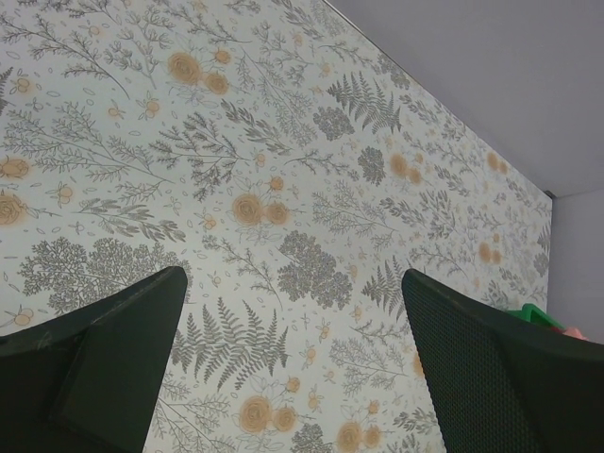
Query: dist the spot at pixel (258,167) to the spot at pixel (454,134)? Give it in cm.
Result: roughly 43.7 centimetres
Query: What's the additional depth of the spot at pixel (367,44) compared with the spot at pixel (436,332)? Give it in cm.
Result: roughly 49.6 centimetres
Query: Not the pixel distance, the real one: how far is the spot at pixel (436,332) from the spot at pixel (381,399)? Give it in cm.
Result: roughly 46.4 centimetres
Query: How far are the spot at pixel (367,44) and the spot at pixel (595,303) from each other? Give it in cm.
Result: roughly 70.3 centimetres
Query: Compared with the spot at pixel (595,303), is the spot at pixel (381,399) farther from the camera? Reply YES or NO.
Result: NO
Query: Along the viewing direction, how far away is the spot at pixel (258,167)? Give it in cm.
Result: roughly 46.7 centimetres
